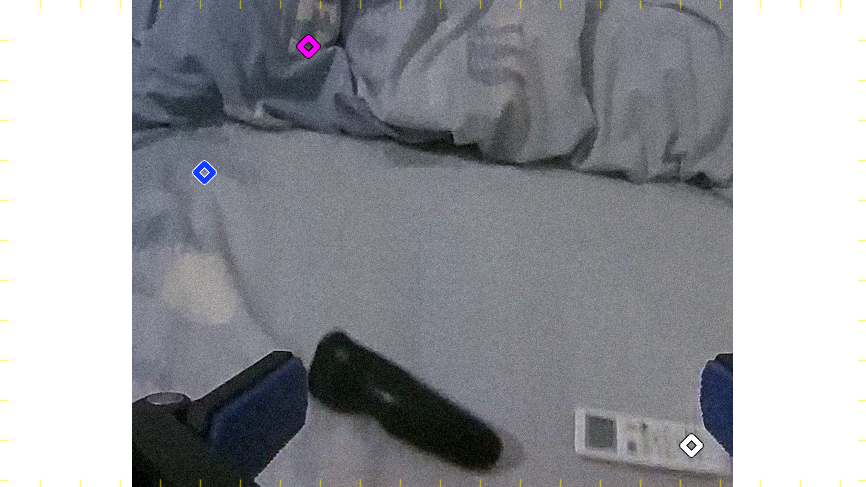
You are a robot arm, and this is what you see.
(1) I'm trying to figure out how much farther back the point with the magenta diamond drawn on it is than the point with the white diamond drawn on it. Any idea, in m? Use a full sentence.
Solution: From the camera, the point with the magenta diamond drawn on it is more distant than the point with the white diamond drawn on it by 0.310 meters.
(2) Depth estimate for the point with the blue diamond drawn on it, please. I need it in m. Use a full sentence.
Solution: The range from the camera to the point with the blue diamond drawn on it is 0.652 meters.
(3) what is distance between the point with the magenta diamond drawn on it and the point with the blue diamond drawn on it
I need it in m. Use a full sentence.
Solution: Going straight from the point with the magenta diamond drawn on it to the point with the blue diamond drawn on it covers 0.225 meters.
